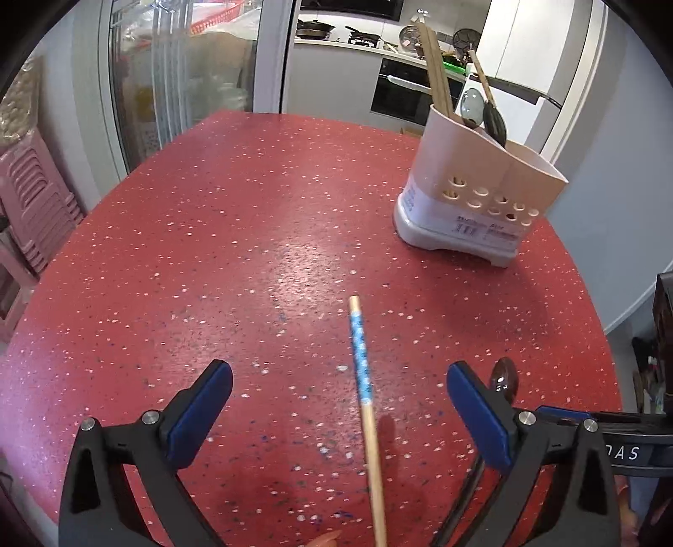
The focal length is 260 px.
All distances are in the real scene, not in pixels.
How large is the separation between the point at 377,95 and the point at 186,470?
2040 mm

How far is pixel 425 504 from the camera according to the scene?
0.098 metres

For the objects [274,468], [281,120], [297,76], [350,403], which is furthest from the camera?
[297,76]

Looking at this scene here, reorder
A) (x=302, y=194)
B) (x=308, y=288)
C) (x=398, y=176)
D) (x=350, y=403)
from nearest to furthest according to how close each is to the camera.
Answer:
(x=350, y=403) → (x=308, y=288) → (x=302, y=194) → (x=398, y=176)

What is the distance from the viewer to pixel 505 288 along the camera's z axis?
213 millimetres

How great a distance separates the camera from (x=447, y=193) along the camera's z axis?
171 mm

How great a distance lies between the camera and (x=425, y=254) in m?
0.220

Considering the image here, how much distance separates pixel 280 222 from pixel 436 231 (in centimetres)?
12.9

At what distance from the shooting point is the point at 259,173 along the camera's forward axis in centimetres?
26.4

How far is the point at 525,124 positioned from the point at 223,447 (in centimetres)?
83.5

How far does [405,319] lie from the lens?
17.3cm

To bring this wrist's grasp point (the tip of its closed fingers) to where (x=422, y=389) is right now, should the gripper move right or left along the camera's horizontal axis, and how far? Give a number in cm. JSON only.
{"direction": "right", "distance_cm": 5.0}

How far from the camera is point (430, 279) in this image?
7.92 inches

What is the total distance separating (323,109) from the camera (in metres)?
1.621

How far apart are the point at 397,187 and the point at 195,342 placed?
10.41 inches

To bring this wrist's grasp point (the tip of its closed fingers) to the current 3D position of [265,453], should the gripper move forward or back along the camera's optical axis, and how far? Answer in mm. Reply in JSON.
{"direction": "back", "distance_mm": 23}

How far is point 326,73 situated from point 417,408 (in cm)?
205.4

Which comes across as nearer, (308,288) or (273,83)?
(308,288)

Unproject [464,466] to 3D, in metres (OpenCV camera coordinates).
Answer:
(0.074, 0.105, 0.113)

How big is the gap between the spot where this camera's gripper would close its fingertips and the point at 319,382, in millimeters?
21

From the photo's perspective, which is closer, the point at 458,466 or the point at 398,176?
the point at 458,466

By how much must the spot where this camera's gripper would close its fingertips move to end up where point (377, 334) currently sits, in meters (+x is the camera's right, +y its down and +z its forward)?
(0.024, -0.005, 0.031)

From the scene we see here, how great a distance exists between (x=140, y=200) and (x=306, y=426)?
27.5cm

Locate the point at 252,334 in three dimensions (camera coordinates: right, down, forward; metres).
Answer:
(-0.052, 0.028, 0.147)

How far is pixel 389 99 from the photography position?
4.820 feet

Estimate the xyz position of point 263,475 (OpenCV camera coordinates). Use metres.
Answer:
(-0.037, 0.092, 0.100)

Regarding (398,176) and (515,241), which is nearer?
(515,241)
